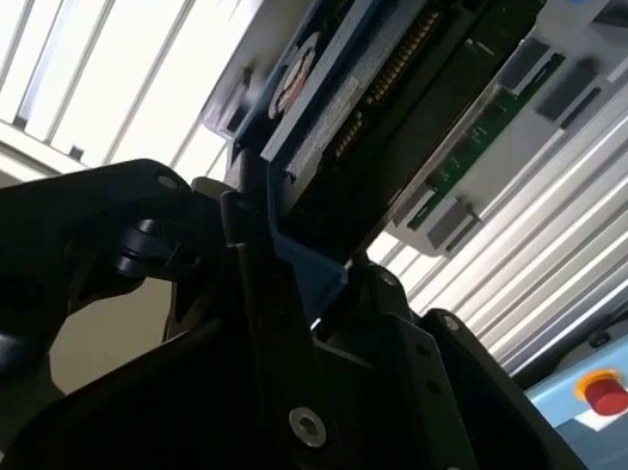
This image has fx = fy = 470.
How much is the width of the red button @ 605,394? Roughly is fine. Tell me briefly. Side to side, the width of the red button @ 605,394 is about 3 cm.
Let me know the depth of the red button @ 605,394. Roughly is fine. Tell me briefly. The camera is separated from the red button @ 605,394 by 36 cm.
